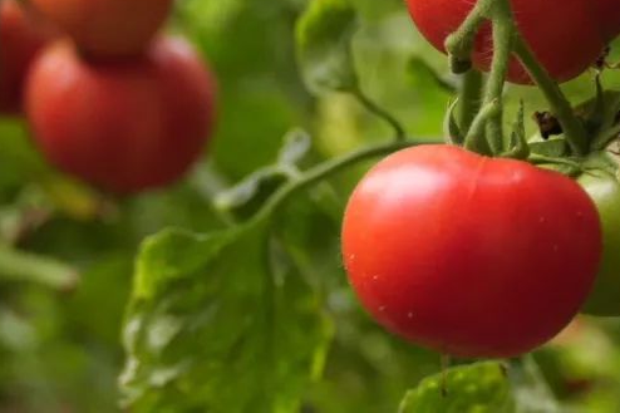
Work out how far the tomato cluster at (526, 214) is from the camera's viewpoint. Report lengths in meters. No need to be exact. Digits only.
0.55
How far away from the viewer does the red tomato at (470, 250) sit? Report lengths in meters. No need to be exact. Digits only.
0.55
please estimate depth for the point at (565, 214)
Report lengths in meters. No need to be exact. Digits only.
0.56
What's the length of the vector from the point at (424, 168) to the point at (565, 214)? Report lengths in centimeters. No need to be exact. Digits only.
4
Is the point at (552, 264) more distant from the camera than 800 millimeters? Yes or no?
No.
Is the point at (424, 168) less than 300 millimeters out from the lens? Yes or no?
No.
